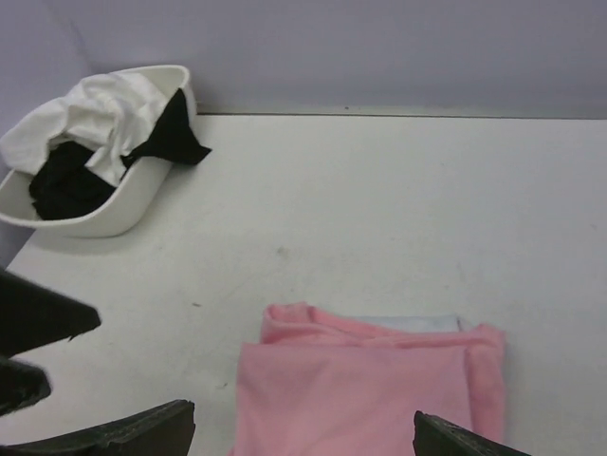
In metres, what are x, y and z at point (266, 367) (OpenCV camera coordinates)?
(-0.037, 0.145, 0.385)

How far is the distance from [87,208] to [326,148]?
1.086 feet

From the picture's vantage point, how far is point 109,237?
48.1 cm

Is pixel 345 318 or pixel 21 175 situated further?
pixel 21 175

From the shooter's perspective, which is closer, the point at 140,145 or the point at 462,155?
the point at 462,155

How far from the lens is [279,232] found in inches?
16.47

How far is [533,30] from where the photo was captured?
0.400m

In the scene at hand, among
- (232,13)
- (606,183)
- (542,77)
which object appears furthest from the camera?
(232,13)

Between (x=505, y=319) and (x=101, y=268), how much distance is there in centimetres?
46.3

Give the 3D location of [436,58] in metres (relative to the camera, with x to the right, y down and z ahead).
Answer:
(0.164, -0.203, 0.448)

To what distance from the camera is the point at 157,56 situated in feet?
1.880

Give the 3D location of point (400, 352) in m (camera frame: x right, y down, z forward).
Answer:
(0.095, 0.120, 0.355)

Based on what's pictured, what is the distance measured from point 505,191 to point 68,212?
0.536 m

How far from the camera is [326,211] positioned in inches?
16.11

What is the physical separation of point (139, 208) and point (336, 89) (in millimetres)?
309

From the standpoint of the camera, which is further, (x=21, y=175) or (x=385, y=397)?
(x=21, y=175)

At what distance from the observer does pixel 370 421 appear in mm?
347

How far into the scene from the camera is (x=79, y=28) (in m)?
0.575

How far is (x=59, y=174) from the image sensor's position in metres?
0.522

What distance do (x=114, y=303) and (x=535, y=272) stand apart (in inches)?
18.16

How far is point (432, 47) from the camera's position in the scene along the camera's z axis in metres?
0.439

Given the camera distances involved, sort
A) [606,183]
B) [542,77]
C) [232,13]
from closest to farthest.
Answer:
[606,183] < [542,77] < [232,13]

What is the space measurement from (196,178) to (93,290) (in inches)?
7.57
